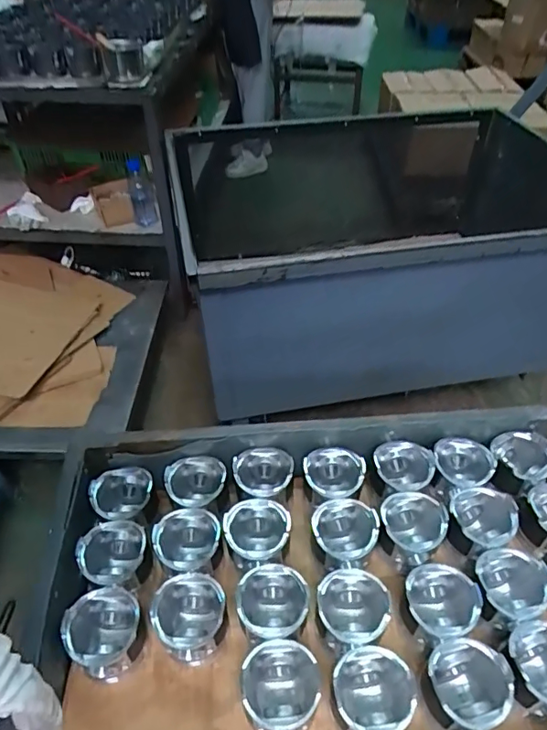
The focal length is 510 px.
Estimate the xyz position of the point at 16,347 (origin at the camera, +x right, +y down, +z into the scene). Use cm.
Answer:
(-75.0, -5.2, 150.0)

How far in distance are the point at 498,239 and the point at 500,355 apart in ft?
1.468

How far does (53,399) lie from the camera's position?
4.712 ft

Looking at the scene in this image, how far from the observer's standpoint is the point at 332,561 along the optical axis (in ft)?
2.106

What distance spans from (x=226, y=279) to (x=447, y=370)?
74.7cm

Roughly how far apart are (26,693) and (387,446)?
525mm

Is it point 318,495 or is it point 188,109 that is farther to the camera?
point 188,109

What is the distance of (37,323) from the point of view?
4.930ft

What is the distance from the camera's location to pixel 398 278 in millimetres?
1134

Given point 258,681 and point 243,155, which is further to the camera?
point 243,155

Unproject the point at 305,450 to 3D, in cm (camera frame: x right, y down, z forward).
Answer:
(4.8, 12.6, 76.1)

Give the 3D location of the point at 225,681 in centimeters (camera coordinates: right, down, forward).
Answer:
(-5.6, 37.0, 60.2)

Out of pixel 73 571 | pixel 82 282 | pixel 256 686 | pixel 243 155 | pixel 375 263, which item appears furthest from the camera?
pixel 243 155

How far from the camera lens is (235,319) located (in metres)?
1.134

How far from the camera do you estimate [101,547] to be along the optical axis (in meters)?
0.666

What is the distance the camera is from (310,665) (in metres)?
0.584

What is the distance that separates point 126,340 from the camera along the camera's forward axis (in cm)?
154.8

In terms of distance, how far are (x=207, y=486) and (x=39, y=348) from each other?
3.161ft

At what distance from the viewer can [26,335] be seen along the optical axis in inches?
59.26

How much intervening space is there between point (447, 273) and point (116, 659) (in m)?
0.968

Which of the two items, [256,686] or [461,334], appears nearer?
[256,686]

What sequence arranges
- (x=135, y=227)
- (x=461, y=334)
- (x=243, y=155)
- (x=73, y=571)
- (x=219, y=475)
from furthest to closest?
(x=243, y=155) > (x=135, y=227) > (x=461, y=334) > (x=219, y=475) > (x=73, y=571)

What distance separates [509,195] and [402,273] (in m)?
0.940
